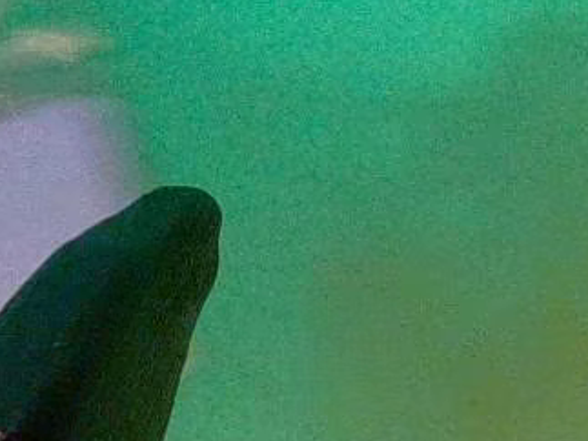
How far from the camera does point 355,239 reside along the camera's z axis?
0.171m

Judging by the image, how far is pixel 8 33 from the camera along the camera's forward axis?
0.167m

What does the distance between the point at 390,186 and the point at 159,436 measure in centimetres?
8.7

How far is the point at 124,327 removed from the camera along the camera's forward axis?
2.96 inches

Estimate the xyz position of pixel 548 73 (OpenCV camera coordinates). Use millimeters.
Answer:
(50, -29, 139)

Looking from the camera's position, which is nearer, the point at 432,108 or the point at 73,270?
the point at 73,270

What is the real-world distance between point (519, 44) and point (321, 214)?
0.060 metres

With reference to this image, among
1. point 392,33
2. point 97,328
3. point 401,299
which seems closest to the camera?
point 97,328

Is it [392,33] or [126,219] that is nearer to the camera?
[126,219]

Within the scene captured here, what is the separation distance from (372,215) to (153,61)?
5.9 cm

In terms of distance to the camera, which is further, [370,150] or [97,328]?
[370,150]

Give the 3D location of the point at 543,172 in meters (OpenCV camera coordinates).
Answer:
(0.052, -0.010, 0.149)

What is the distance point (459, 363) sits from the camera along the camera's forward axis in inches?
7.04

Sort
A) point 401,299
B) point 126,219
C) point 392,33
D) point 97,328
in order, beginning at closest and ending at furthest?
point 97,328
point 126,219
point 392,33
point 401,299

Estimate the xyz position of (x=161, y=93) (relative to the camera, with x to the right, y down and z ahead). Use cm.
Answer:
(-2.9, -2.8, 16.7)

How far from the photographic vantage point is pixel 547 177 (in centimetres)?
14.9

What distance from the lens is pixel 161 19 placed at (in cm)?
15.8

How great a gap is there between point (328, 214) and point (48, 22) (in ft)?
0.241

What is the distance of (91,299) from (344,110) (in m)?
0.092

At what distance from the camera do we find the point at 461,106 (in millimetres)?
148

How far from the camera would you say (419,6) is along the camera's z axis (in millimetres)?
141

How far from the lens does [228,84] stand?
162 millimetres
